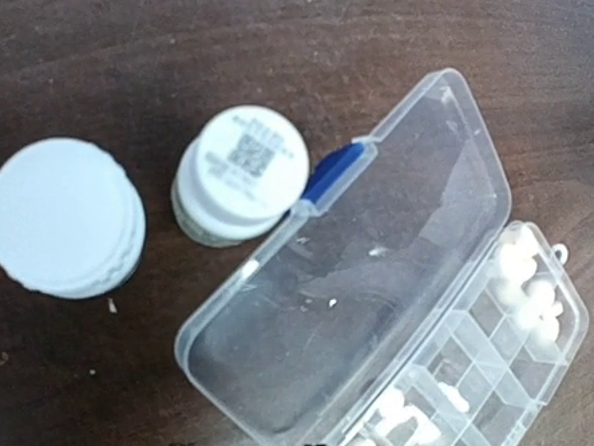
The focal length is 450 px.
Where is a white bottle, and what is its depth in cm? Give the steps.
Position in the image: (242, 172)
Endpoints: (195, 139), (281, 216)
Apparent size = √((281 - 195)² + (216 - 139)²) = 115 px
Physical size ≈ 2.5 cm
Depth = focal length × physical size / apparent size = 450 × 2.5 / 115 = 9.8 cm
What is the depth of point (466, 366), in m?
0.16
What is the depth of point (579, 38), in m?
0.21
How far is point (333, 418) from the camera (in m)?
0.14
